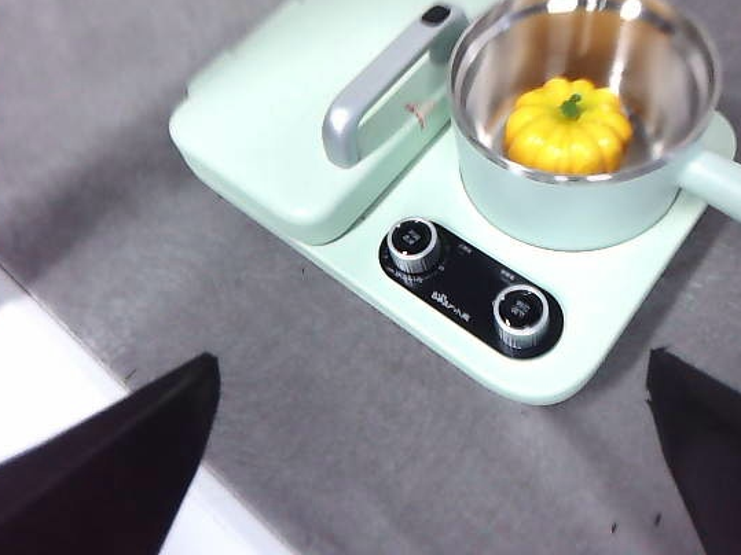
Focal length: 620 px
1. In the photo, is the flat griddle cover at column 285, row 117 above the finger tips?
Yes.
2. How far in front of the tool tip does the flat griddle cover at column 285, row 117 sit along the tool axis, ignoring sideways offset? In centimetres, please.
Approximately 34.1 centimetres.
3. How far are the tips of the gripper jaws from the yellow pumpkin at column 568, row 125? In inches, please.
About 11.4 inches from the yellow pumpkin at column 568, row 125.
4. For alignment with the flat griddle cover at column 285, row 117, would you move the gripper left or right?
For the flat griddle cover at column 285, row 117, it's left.
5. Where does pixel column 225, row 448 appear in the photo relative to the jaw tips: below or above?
In the photo, pixel column 225, row 448 is below the jaw tips.
